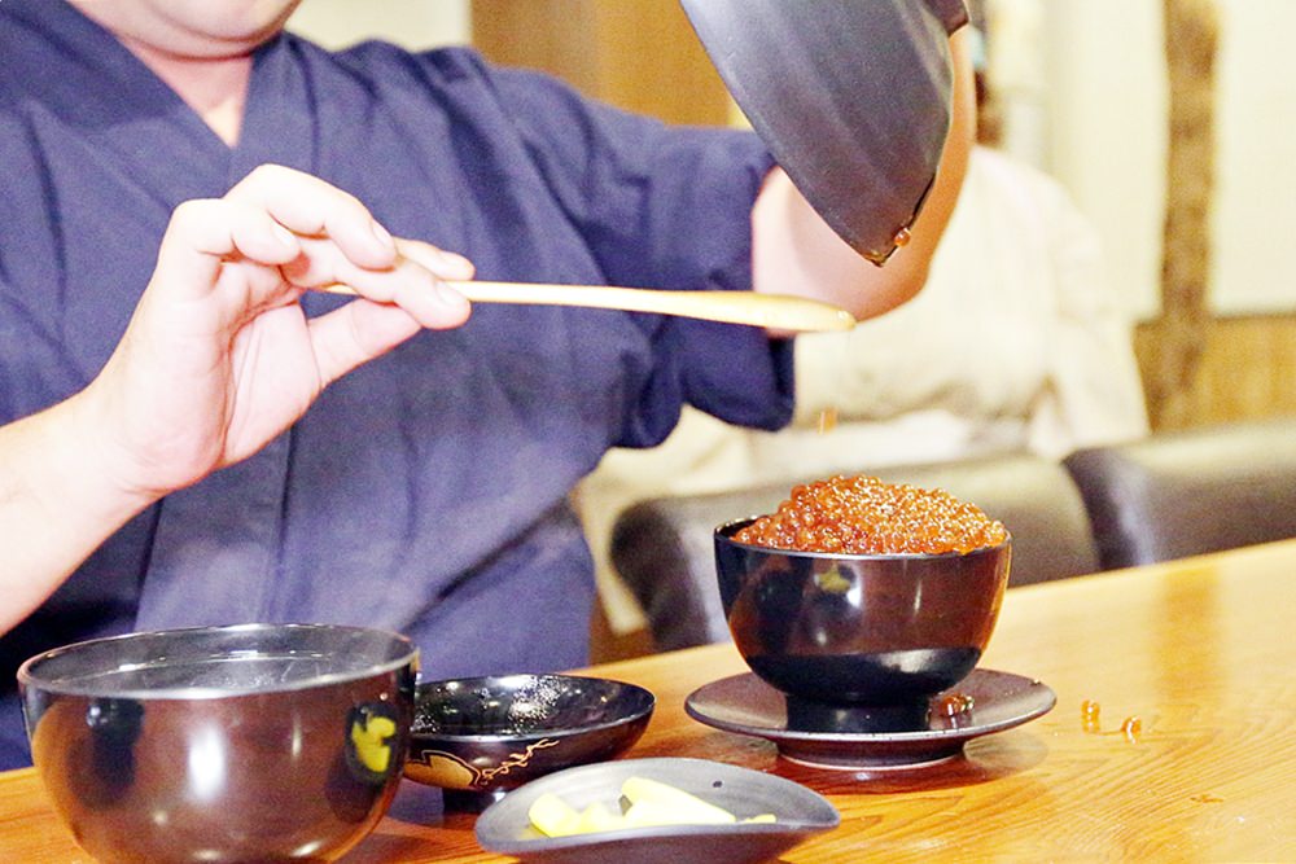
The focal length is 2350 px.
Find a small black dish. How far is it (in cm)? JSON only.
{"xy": [871, 746], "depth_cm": 87.5}
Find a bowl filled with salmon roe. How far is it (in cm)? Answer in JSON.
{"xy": [863, 592], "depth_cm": 85.8}
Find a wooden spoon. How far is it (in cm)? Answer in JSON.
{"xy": [666, 303], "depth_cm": 91.7}
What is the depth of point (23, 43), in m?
1.159
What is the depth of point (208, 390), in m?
0.925
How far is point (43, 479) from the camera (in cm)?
95.1
